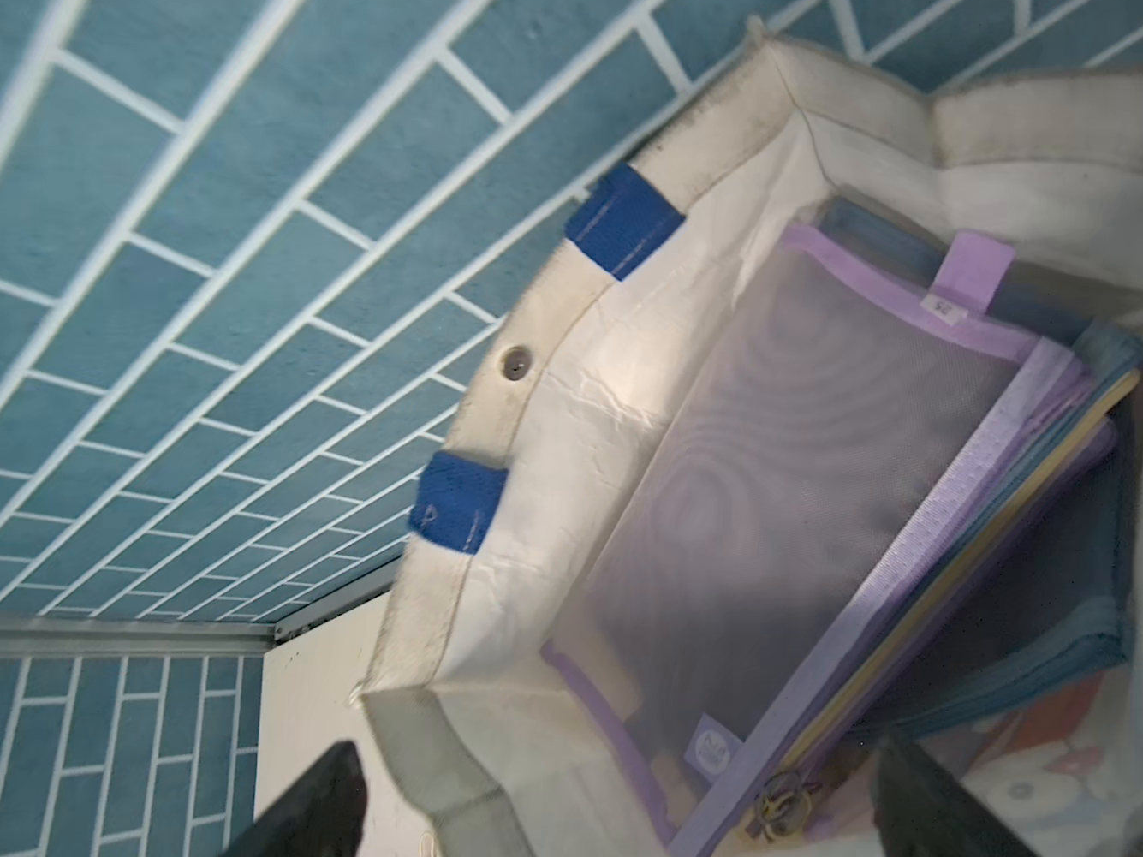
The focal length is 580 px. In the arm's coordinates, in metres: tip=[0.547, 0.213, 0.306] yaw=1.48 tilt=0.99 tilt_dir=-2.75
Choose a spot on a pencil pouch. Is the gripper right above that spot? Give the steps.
Pencil pouch: at (778, 478)
Spot straight below the gripper: (865, 709)
Offset right in the picture: about -0.014 m
Offset up in the picture: about 0.082 m
Picture right, in the arm's axes = (cos(yaw), sin(yaw)) = (cos(1.48), sin(1.48)) = (0.091, 0.996)
Picture up, in the arm's axes = (-sin(yaw), cos(yaw)) = (-0.996, 0.091)
Move = offset right * picture right + offset up * picture up = -0.014 * (0.091, 0.996) + 0.082 * (-0.996, 0.091) = (-0.083, -0.006) m
New position = tip + move = (0.547, 0.213) + (-0.083, -0.006) = (0.464, 0.207) m
Distance to move = sqrt((-0.083)^2 + (-0.006)^2) = 0.083 m
Lined up (within 0.02 m)? 0.083 >= 0.02, so no
